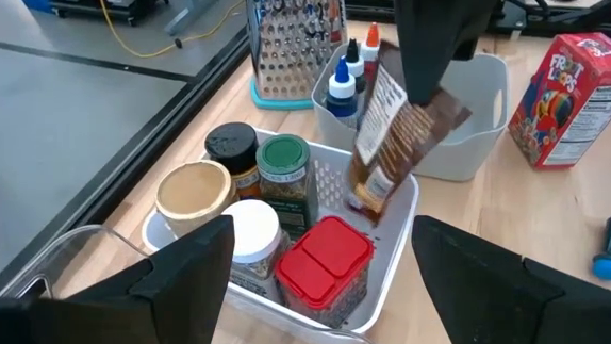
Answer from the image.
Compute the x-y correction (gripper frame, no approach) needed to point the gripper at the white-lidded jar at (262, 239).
left 3.2cm, then down 6.5cm
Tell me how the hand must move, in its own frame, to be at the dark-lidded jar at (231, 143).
left 6.4cm, then down 2.0cm, then forward 18.6cm
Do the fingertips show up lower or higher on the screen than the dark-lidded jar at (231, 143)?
lower
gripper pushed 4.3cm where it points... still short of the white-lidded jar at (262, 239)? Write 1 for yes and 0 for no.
1
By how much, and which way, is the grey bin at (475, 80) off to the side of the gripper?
right 20.8cm
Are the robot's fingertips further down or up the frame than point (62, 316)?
up
